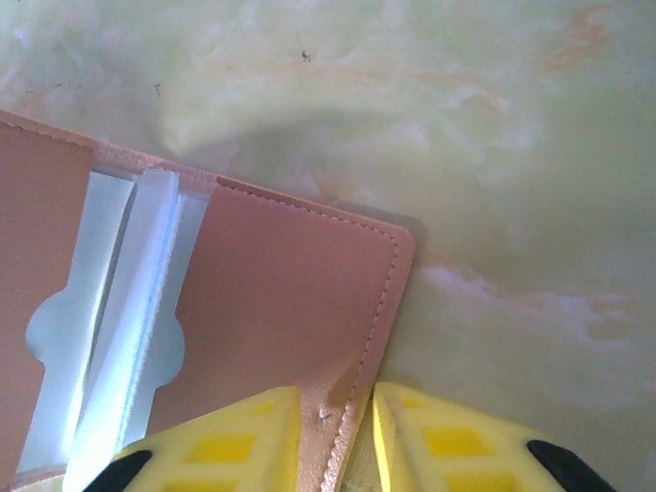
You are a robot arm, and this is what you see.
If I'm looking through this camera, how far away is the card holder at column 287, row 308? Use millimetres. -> approximately 104 millimetres
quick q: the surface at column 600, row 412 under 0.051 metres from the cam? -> no
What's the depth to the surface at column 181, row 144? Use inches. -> approximately 4.9 inches
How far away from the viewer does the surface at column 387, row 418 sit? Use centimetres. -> approximately 7.9 centimetres
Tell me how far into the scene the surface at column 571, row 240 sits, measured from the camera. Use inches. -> approximately 3.2 inches
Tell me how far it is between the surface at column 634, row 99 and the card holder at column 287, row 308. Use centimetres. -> approximately 8.9 centimetres
